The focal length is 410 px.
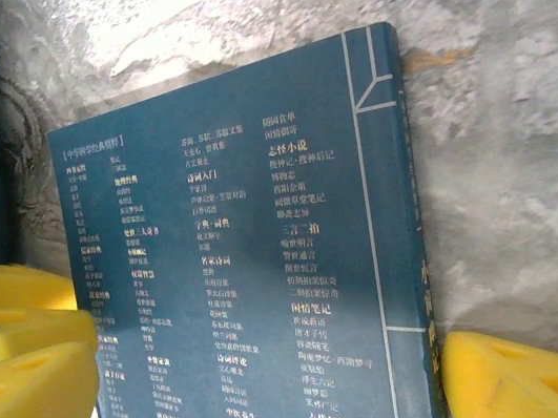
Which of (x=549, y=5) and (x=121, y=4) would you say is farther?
(x=121, y=4)

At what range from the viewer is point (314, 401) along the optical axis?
10.4 cm

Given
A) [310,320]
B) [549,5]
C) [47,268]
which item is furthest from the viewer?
[47,268]

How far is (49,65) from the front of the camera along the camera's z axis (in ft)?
0.548

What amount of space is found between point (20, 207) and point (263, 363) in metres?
0.159

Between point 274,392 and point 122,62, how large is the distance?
0.119m

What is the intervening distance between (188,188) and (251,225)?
23mm

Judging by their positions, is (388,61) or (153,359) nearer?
(388,61)

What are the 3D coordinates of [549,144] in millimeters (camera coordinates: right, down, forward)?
(52, -12, 80)

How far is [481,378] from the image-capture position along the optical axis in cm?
8.0

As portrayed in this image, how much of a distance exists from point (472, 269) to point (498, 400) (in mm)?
27

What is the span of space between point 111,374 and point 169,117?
94 mm

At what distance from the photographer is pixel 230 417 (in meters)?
0.119

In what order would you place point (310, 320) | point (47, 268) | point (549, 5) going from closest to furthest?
point (549, 5)
point (310, 320)
point (47, 268)

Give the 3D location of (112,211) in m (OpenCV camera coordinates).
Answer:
(-0.054, 0.001, 0.132)

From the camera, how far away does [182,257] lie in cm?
12.0

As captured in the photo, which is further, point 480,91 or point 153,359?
point 153,359

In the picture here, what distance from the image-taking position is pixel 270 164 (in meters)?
0.102

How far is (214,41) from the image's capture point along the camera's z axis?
11.9 cm

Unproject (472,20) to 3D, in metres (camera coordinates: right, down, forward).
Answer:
(0.039, -0.038, 0.083)

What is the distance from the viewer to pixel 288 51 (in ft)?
0.314

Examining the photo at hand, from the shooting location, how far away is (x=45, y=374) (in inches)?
2.91

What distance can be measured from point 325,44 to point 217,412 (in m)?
0.105
